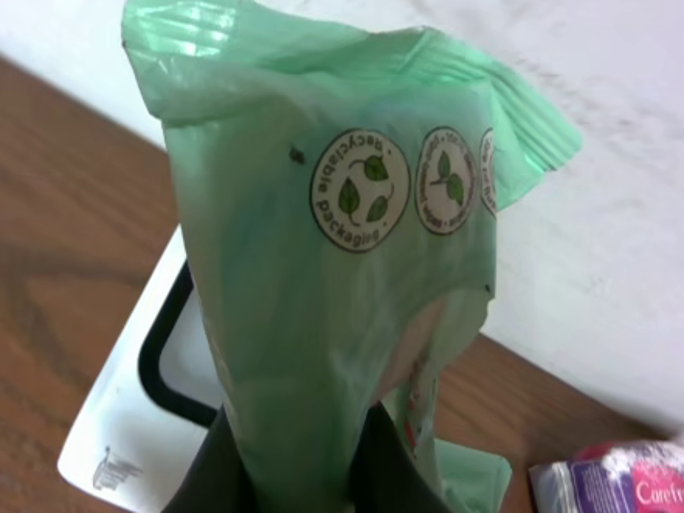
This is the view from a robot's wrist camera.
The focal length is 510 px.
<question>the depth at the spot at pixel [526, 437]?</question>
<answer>306mm from the camera.</answer>
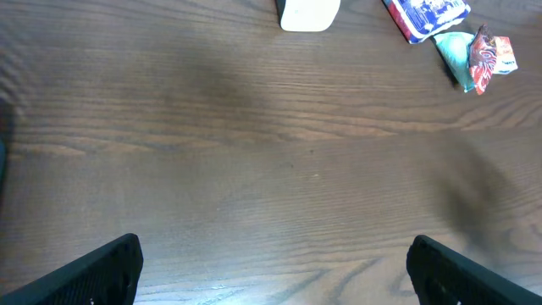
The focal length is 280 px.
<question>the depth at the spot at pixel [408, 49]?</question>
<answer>511mm from the camera.</answer>
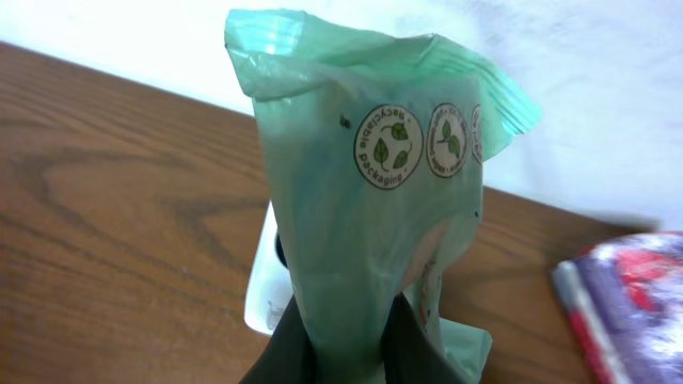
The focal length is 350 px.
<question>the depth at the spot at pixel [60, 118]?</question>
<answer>268mm from the camera.</answer>
